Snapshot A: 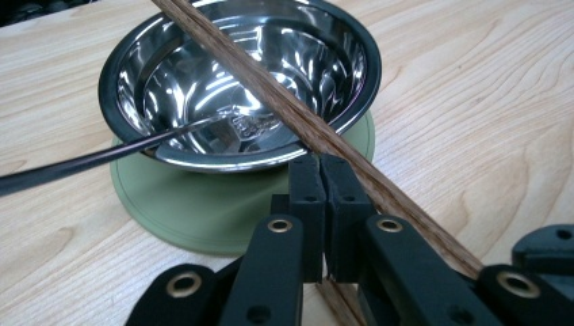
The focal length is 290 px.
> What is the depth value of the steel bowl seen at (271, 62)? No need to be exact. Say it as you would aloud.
Nineteen centimetres.
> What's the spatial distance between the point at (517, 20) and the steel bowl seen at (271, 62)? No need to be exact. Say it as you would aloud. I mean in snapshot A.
Twenty-two centimetres.
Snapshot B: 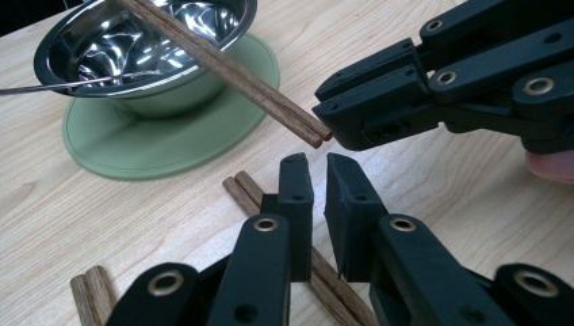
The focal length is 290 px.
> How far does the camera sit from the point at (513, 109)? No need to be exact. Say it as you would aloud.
Eight centimetres.
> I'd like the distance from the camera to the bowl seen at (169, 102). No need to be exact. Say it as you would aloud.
Seventeen centimetres.
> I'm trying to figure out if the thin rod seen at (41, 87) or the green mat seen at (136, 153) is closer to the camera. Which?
The thin rod.
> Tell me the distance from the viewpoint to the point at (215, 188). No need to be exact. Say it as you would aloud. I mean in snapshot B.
Seventeen centimetres.
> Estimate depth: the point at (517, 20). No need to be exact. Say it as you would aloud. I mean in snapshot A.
Twenty-five centimetres.
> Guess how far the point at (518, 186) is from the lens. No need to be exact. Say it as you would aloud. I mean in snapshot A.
Sixteen centimetres.
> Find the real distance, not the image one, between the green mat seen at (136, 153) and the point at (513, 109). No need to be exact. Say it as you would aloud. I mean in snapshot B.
Nineteen centimetres.
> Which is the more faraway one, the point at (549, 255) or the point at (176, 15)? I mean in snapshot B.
The point at (176, 15).
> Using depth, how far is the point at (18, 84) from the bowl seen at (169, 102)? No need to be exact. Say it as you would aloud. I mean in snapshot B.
Nineteen centimetres.
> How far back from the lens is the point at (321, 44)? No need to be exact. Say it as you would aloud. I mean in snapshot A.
Eighteen centimetres.
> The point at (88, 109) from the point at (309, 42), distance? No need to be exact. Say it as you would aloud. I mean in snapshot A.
Sixteen centimetres.
